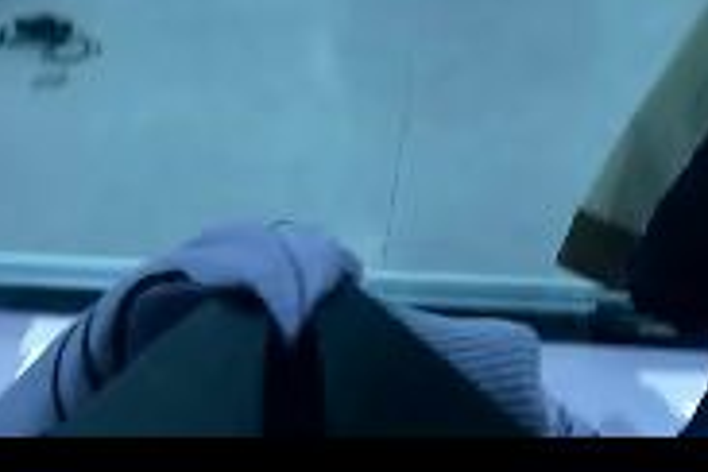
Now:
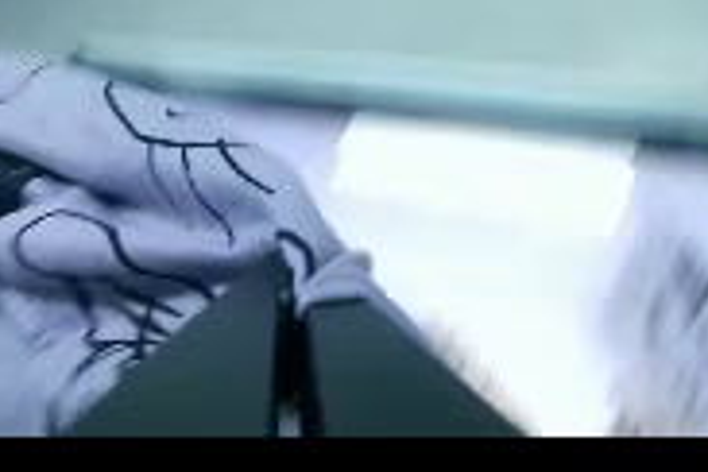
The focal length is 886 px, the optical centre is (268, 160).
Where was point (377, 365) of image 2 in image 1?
on the gripper
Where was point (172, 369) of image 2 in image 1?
on the gripper
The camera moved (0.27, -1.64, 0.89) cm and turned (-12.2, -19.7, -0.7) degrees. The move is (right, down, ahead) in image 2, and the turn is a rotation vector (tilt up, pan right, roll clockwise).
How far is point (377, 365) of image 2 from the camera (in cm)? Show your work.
Match in image 1: it moves with the camera, so can't triangulate
Estimated depth ≈ 11.7 cm
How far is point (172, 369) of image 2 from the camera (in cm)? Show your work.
Match in image 1: it moves with the camera, so can't triangulate
Estimated depth ≈ 11.6 cm
